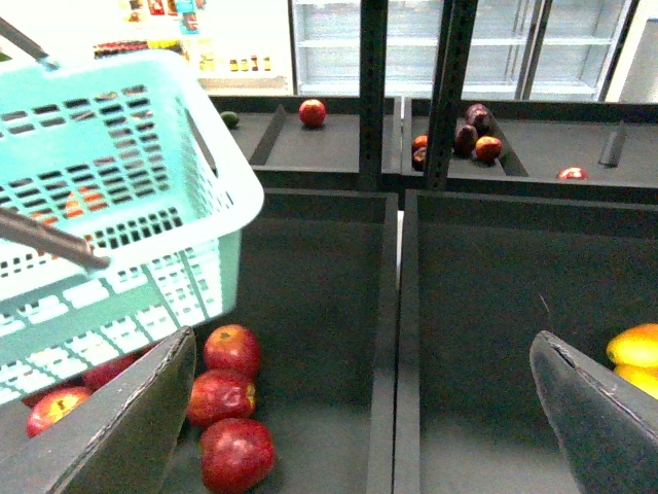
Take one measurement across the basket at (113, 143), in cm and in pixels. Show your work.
True size ≈ 32.4 cm
Edge pixels: (131, 55), (131, 352)
Size in pixels = 352 - 55 = 297 px
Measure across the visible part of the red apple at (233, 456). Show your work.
True size ≈ 7.8 cm
Edge pixels: (202, 456), (273, 456)
Size in pixels = 273 - 202 = 71 px
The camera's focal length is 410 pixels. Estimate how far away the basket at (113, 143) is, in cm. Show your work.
Depth = focal length × true size / size in pixels = 410 × 32.4 / 297 = 44.7 cm
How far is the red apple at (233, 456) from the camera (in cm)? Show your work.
Depth = focal length × true size / size in pixels = 410 × 7.8 / 71 = 45.0 cm
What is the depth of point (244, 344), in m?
0.57
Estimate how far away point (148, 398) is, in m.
0.08
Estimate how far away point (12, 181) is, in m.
0.47
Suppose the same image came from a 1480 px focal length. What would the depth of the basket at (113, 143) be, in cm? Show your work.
Depth = focal length × true size / size in pixels = 1480 × 32.4 / 297 = 161.5 cm
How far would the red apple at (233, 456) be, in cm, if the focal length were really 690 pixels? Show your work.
Depth = focal length × true size / size in pixels = 690 × 7.8 / 71 = 75.8 cm
